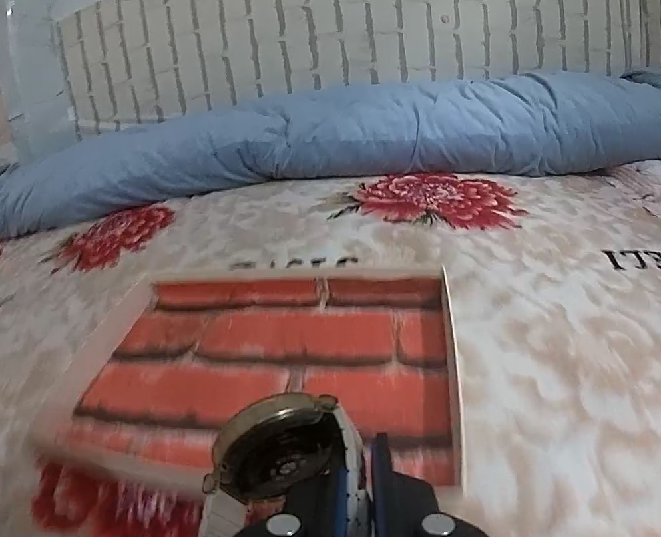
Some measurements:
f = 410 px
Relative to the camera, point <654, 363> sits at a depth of 10.5 inches.
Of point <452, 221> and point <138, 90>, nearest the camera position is point <452, 221>.
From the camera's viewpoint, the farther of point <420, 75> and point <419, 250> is point <420, 75>.
